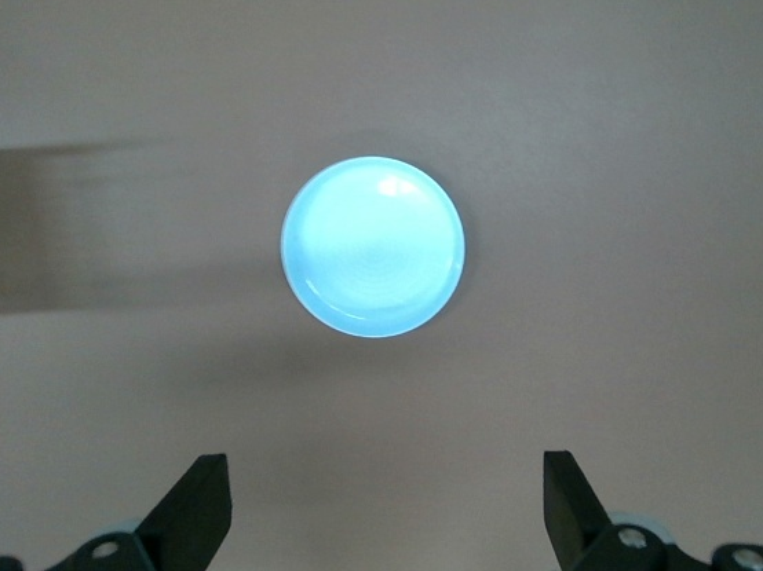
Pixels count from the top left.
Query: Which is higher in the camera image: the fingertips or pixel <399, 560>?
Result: the fingertips
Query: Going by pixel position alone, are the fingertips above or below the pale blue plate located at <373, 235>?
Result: below
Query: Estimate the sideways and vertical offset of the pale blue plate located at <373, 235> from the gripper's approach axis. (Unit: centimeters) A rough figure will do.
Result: left by 4, up by 5
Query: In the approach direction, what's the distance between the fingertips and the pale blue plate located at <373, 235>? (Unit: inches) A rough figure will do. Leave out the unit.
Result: 16
